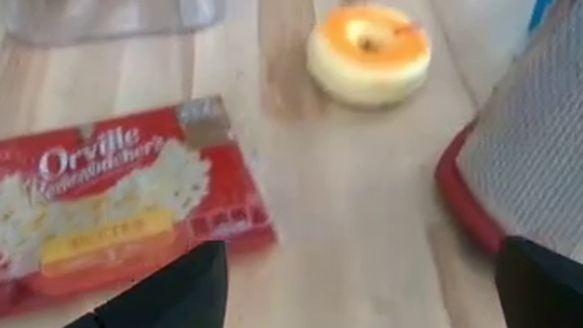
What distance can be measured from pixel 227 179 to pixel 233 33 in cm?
14.3

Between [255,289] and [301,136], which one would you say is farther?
[301,136]

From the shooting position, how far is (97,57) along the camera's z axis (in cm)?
37.7

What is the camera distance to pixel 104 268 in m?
0.27

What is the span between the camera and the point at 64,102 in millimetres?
350

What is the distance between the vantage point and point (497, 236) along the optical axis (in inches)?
11.05

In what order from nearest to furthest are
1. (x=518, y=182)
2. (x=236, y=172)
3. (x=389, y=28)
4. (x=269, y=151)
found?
(x=518, y=182)
(x=236, y=172)
(x=269, y=151)
(x=389, y=28)

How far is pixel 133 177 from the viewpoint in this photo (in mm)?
297

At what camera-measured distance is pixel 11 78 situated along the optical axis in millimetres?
360

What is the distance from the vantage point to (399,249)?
0.986ft

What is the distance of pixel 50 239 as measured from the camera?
275 mm

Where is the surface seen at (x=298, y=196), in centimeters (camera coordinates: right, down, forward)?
(0.4, 1.8, 31.8)

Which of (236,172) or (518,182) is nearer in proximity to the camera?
(518,182)

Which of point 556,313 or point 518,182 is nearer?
point 556,313

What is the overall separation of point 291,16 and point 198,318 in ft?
1.18

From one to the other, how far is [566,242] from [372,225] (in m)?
0.10

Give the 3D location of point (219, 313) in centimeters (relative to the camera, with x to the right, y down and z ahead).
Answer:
(-1.3, 2.7, 10.1)

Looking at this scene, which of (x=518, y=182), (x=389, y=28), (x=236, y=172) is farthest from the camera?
(x=389, y=28)

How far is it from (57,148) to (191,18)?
13.7 cm

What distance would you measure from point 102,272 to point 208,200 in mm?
62

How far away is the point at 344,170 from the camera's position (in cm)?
33.2

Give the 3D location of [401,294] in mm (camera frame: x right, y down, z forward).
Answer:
(57, 67, 285)

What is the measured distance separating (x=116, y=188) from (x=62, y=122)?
0.245 feet
